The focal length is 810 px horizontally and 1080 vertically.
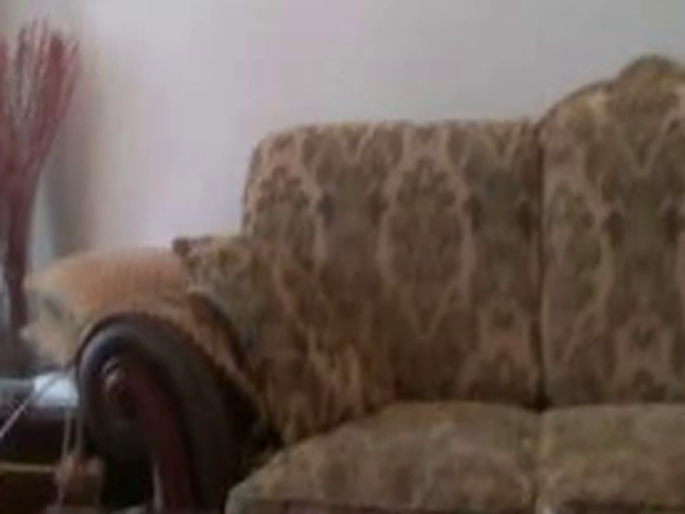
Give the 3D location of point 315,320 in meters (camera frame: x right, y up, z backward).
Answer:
(-0.062, -0.101, -1.729)

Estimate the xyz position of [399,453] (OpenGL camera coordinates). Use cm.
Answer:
(9.8, -26.3, -144.7)

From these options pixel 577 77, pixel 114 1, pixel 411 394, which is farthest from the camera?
pixel 114 1

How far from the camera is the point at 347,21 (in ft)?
7.659

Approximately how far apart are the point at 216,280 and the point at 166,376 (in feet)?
0.698

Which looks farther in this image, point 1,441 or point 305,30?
point 305,30

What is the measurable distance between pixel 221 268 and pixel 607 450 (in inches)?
30.72

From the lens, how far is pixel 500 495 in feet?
4.384

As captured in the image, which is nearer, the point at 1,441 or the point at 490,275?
the point at 1,441

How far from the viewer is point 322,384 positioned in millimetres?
1636

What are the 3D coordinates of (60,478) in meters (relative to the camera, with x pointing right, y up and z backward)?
(-0.563, -0.330, -1.563)

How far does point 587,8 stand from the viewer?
218.3 cm

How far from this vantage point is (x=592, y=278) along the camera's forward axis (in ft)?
6.103

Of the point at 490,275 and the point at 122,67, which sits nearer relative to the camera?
the point at 490,275

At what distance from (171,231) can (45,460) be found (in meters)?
0.888

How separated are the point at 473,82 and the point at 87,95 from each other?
1.215 meters

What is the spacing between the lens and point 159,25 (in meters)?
2.480

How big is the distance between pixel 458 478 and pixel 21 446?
0.940m

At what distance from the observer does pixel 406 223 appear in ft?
6.469

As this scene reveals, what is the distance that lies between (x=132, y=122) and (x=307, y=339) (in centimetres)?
113.2

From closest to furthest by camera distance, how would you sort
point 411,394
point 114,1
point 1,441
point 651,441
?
point 651,441
point 1,441
point 411,394
point 114,1

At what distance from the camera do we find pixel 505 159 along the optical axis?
1955 mm

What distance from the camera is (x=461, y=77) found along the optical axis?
2265 mm
